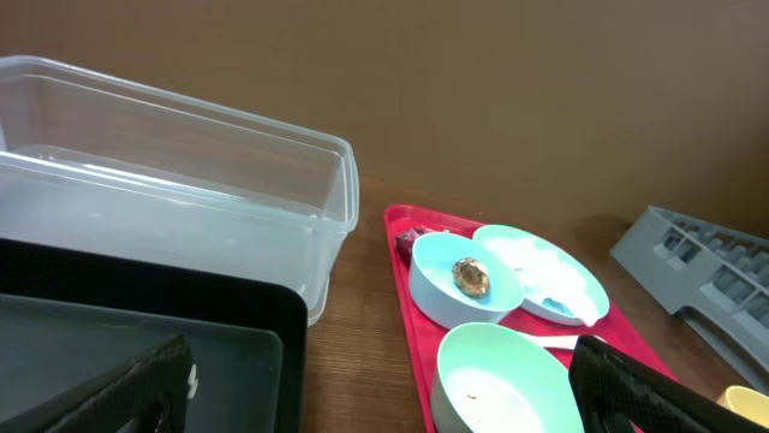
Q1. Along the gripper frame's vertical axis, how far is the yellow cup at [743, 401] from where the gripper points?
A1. down by 0.175 m

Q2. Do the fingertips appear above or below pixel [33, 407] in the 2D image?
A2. above

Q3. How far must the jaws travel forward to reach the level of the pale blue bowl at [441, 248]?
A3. approx. 0.301 m

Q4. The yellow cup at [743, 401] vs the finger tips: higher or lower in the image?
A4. lower

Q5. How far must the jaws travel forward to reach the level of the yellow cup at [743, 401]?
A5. approx. 0.127 m

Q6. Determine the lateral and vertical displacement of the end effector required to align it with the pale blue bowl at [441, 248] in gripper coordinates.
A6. right by 0.062 m and down by 0.147 m

